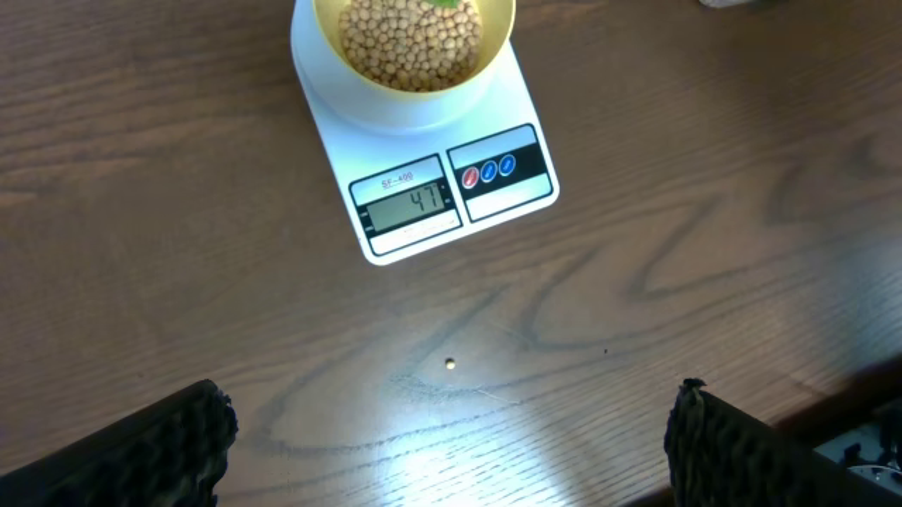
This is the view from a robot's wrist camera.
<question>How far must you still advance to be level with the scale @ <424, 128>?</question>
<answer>24.9 cm.</answer>
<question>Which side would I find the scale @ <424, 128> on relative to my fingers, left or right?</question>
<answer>My answer: left.</answer>
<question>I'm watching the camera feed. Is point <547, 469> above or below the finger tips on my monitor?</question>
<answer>Point <547, 469> appears below the finger tips in the camera image.</answer>
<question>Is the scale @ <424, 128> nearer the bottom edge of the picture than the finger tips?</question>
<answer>No.</answer>
